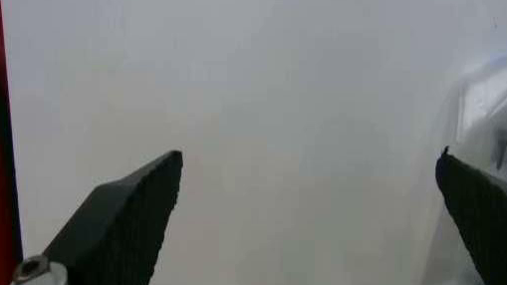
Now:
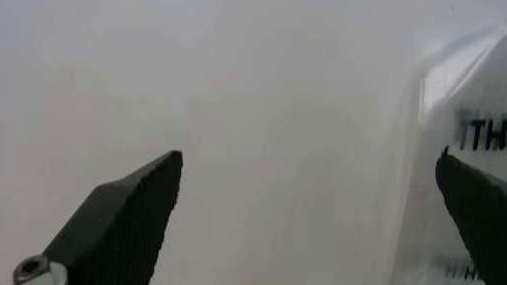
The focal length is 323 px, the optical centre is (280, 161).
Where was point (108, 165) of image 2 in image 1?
[142, 160]
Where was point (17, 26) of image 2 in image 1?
[61, 18]
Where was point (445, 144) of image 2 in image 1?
[482, 163]
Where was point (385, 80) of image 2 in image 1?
[424, 94]
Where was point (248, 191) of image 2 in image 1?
[280, 195]
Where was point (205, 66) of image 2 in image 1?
[244, 69]
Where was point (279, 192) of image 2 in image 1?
[310, 198]
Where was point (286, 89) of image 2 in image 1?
[323, 97]
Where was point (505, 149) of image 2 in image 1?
out of view
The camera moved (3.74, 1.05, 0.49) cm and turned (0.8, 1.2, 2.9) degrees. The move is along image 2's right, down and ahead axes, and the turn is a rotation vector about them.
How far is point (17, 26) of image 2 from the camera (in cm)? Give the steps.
In image 1: (61, 18)
Lens distortion: small, but non-square pixels can throw off triangulation
Depth ~ 43.6 cm
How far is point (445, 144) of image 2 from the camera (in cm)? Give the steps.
In image 1: (482, 163)
Lens distortion: small
Corrected for the turn = (482, 163) rotated by (-0.8, -1.2, -2.9) degrees = (473, 158)
Disparity in x = 473 - 445 = 28 px
Pixels from centre = 473 - 280 = 193 px
Depth = (focal length * move right - pixels from centre * move ahead) / disparity = (323 * 3.74 - 193 * 0.49) / 28 = (1208.02 - 94.57) / 28 = 1113.45 / 28 = 39.8 cm
